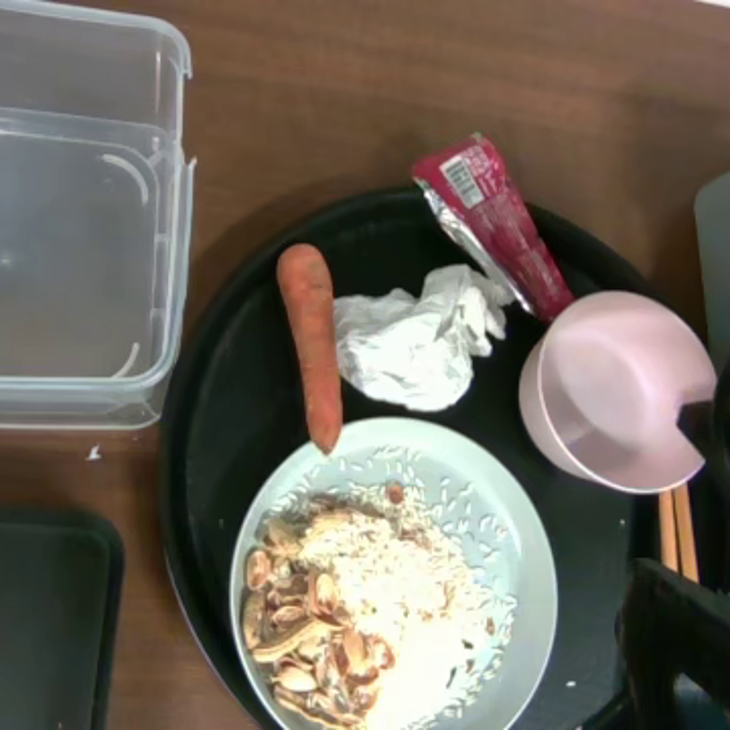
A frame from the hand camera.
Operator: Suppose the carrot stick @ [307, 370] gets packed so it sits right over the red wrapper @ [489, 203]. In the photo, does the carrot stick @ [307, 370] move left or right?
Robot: right
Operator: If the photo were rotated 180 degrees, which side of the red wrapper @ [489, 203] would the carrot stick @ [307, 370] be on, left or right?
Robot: right
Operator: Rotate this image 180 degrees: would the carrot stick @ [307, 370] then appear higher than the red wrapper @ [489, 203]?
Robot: yes
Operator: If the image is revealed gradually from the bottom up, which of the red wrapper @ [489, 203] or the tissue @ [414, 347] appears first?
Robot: the tissue
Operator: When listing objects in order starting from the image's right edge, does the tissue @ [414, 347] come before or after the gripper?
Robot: before
